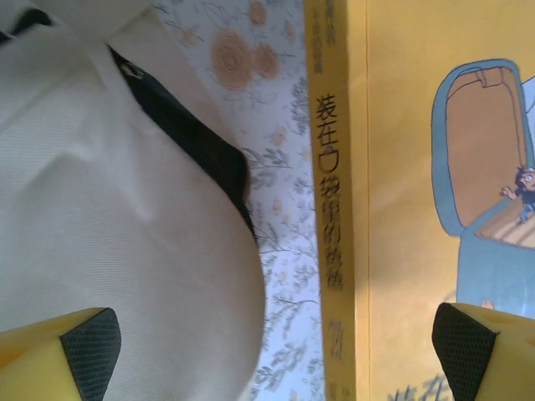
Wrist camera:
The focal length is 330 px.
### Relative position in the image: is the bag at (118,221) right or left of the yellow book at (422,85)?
Left

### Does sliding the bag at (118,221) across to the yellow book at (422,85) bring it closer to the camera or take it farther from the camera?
Closer

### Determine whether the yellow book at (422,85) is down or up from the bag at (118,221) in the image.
Up

